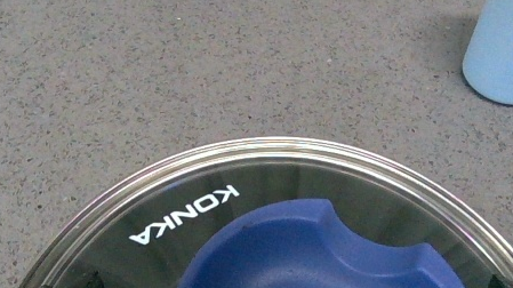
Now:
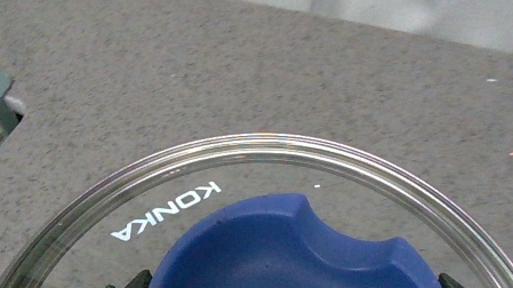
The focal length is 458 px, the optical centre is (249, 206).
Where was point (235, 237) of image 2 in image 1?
moved
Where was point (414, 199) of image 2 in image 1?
moved
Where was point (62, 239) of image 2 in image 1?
moved
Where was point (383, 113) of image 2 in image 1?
out of view
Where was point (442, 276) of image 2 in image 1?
on the gripper
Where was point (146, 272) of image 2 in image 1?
on the gripper
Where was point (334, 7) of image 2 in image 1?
out of view
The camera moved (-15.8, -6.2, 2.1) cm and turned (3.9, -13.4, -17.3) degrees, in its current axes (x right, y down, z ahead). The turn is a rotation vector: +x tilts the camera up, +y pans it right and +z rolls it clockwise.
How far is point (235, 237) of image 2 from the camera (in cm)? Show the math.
Match in image 1: it moved, so can't triangulate
Estimated depth ≈ 9.4 cm
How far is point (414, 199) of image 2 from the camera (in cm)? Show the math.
Match in image 1: it moved, so can't triangulate
Estimated depth ≈ 14.8 cm
